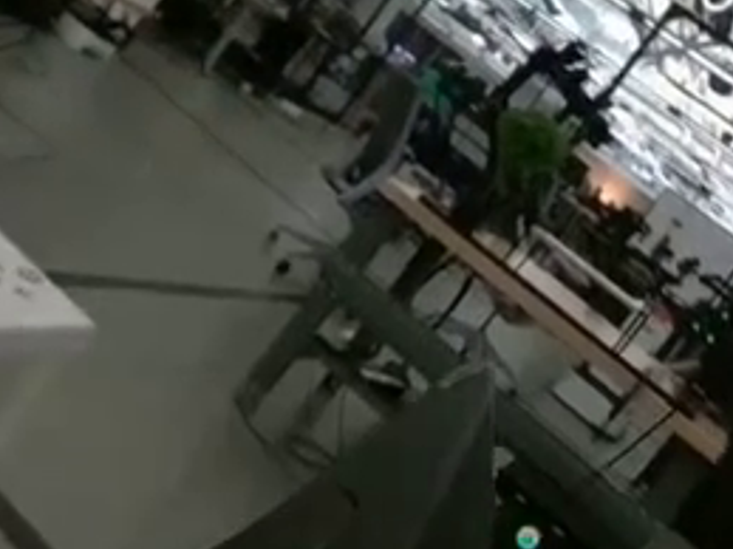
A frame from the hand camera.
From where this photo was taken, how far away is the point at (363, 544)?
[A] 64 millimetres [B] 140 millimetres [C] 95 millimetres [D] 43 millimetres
[A]
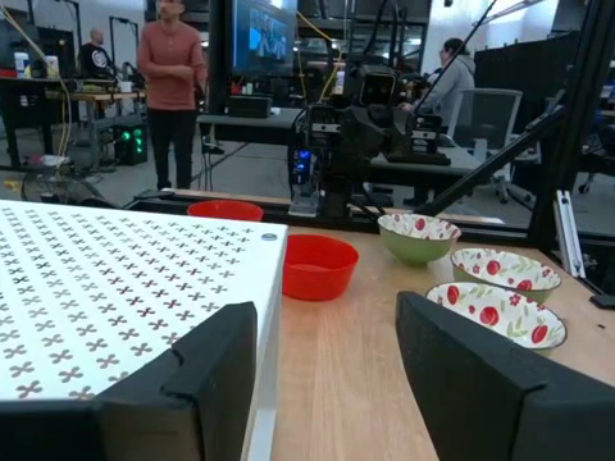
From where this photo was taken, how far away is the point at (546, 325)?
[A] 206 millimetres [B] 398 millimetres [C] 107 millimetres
[B]
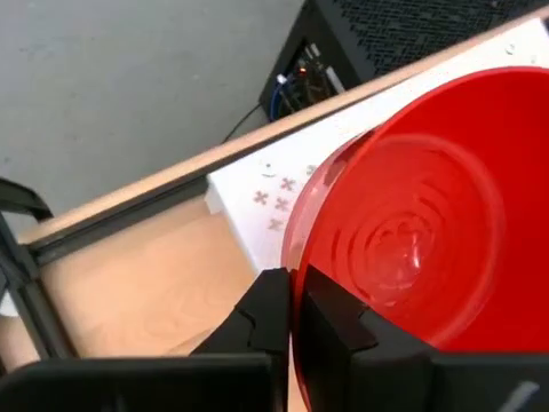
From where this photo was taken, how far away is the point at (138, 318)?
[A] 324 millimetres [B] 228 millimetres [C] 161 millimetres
[A]
